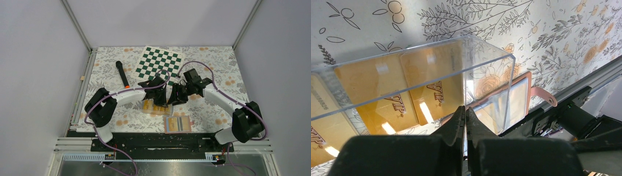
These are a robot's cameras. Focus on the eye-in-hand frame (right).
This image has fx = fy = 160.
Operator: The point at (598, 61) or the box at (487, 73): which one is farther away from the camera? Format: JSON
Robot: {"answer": "point at (598, 61)"}
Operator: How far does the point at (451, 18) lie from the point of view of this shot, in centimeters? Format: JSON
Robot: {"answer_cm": 14.4}
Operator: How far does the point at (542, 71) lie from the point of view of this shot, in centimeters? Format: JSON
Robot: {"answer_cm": 26.7}
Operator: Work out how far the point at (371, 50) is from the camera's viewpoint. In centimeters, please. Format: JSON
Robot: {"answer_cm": 12.6}
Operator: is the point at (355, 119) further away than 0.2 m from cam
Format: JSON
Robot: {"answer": false}
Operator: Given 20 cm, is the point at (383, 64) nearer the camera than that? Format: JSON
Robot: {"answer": true}
